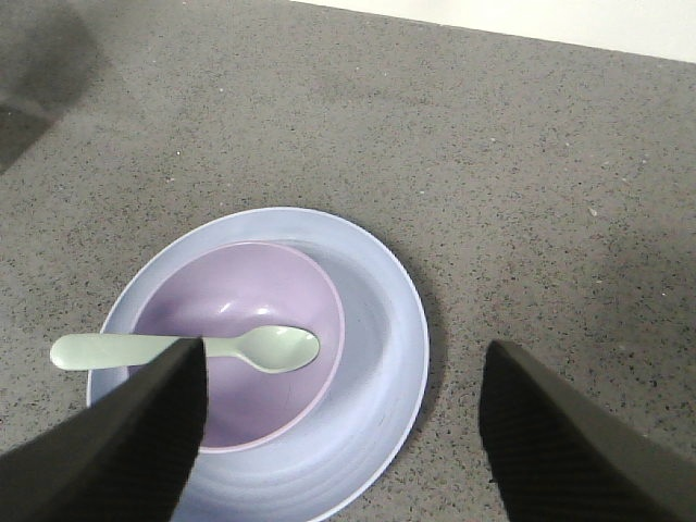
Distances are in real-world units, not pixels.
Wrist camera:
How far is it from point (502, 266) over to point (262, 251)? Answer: 177mm
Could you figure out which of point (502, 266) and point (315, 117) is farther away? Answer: point (315, 117)
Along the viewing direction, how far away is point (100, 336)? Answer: 318mm
